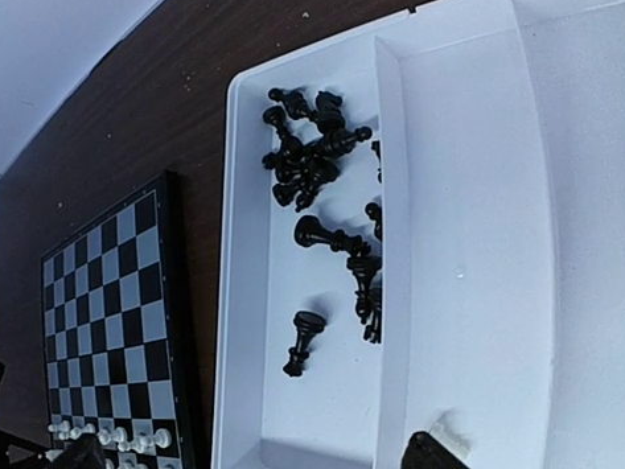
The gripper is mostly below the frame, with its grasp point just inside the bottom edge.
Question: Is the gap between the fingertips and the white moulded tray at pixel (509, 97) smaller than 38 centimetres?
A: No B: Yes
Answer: B

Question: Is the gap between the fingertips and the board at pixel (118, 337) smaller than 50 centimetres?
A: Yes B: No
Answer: A

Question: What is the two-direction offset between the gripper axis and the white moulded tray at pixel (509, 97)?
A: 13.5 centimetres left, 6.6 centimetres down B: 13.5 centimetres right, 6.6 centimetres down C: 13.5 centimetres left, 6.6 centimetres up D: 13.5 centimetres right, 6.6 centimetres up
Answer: D

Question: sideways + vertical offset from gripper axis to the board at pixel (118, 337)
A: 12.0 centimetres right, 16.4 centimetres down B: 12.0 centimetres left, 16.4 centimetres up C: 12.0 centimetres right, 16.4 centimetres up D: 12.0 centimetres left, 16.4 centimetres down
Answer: D

